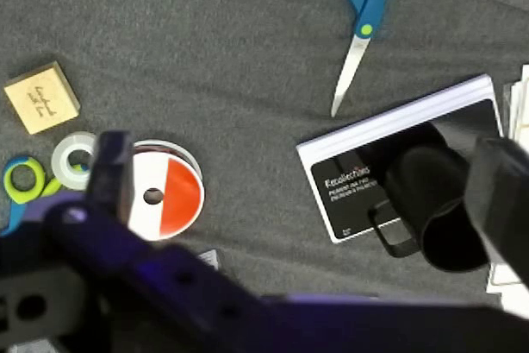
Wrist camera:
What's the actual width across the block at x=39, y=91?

approx. 54 mm

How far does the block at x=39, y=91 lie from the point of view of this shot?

approx. 562 mm

